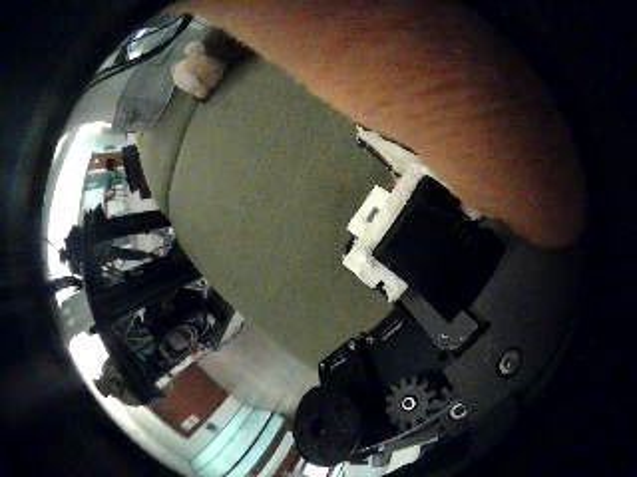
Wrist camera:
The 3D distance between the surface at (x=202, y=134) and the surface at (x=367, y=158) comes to 9.3 inches.
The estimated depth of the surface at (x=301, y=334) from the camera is 7.0 inches.
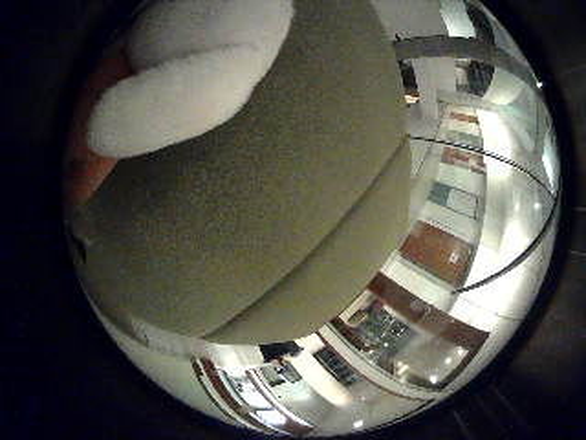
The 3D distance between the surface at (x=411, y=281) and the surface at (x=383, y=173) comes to 166.1 inches.
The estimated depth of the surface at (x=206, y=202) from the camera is 3.6 inches.
